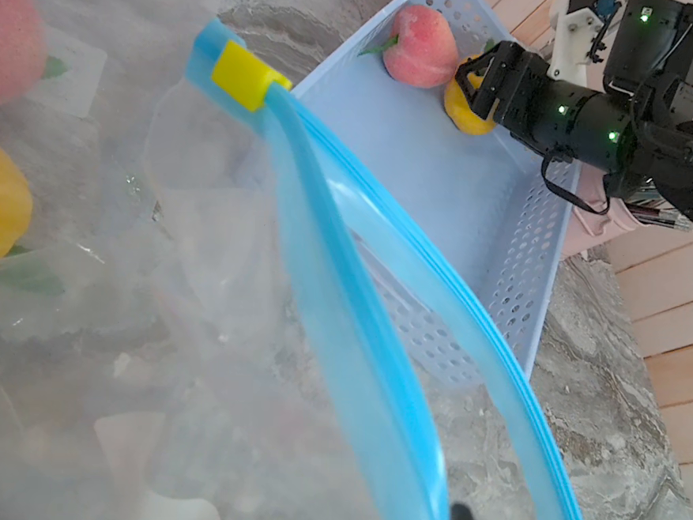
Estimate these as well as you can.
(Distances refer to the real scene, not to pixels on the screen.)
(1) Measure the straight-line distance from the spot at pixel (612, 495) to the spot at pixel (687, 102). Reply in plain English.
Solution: Just about 37.7 cm.
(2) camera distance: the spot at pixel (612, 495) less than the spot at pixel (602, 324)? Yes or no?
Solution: yes
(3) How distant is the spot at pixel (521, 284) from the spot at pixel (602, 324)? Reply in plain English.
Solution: 23.0 cm or so.
